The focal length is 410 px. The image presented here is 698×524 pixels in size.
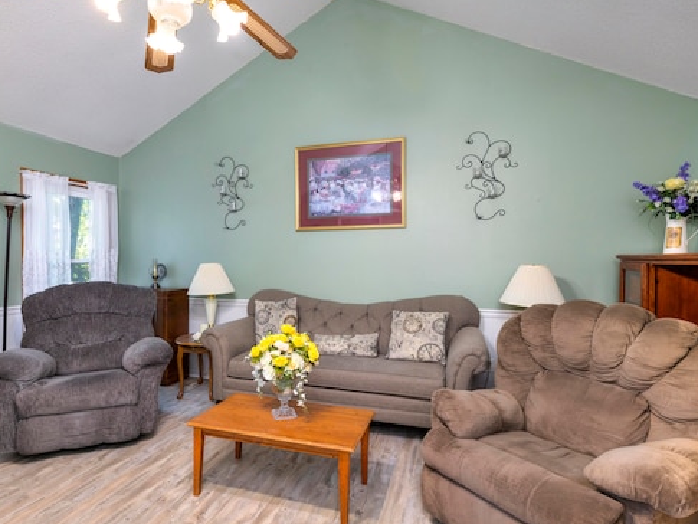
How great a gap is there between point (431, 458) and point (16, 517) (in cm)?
200

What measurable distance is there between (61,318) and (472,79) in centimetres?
379

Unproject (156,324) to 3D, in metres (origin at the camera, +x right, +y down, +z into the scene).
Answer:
(-1.89, 0.61, 3.90)

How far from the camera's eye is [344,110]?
152 inches

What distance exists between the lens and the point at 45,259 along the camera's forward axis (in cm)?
351

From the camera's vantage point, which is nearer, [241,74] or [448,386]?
[448,386]

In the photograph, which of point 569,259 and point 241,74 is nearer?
point 569,259

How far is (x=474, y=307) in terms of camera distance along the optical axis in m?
3.44

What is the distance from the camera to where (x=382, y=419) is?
290 centimetres

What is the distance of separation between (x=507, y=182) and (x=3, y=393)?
12.5 ft

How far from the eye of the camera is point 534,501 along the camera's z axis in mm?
1514

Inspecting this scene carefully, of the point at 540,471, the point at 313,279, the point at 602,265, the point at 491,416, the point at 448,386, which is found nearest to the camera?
the point at 540,471

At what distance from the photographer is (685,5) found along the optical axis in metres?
2.30

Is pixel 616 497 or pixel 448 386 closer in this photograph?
pixel 616 497

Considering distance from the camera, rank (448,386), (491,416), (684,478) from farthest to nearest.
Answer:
1. (448,386)
2. (491,416)
3. (684,478)

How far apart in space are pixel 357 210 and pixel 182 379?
222 cm

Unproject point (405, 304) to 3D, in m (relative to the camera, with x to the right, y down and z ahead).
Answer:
(0.46, 0.36, 3.53)

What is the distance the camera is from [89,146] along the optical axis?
4.02 m

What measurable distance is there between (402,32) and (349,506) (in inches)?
143

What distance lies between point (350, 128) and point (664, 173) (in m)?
2.44

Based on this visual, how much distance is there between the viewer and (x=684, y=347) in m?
1.77

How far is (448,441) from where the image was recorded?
6.23 ft

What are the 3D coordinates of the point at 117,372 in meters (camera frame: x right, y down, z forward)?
(-1.60, 0.76, 2.72)
